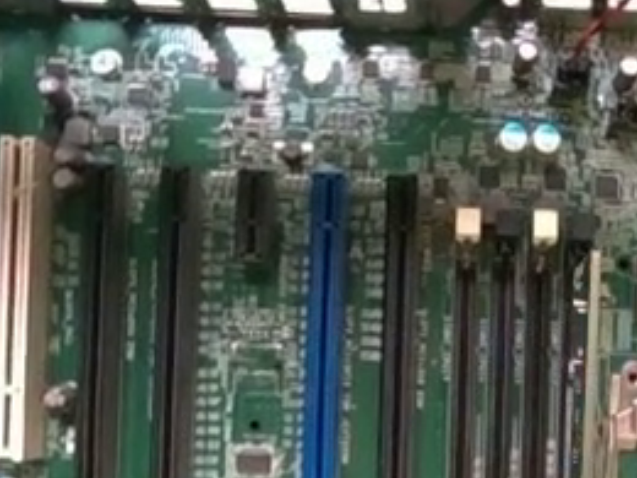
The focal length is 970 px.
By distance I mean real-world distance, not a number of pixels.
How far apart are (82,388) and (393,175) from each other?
0.336ft

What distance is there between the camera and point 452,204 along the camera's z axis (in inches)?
10.90

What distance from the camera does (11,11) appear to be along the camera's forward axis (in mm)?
299

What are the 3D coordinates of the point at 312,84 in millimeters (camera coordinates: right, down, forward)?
(-1, -43, 287)

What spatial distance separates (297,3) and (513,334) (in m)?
0.108

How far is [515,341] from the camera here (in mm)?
268

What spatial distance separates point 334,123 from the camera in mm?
285

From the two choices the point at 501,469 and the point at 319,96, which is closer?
the point at 501,469

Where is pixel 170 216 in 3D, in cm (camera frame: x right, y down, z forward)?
(-3.9, -0.5, 27.8)

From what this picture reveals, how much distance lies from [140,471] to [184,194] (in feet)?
0.256

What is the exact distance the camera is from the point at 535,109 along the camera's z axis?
279 mm

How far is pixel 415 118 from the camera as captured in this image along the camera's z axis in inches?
11.13

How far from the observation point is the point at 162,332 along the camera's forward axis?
273 mm

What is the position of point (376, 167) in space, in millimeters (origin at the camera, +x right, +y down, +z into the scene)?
(17, -20, 282)

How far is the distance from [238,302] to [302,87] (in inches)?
2.51

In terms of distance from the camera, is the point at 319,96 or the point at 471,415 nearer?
the point at 471,415

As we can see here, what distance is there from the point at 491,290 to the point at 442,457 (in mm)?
49

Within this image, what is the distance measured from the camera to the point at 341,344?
273mm

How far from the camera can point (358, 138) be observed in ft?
0.931
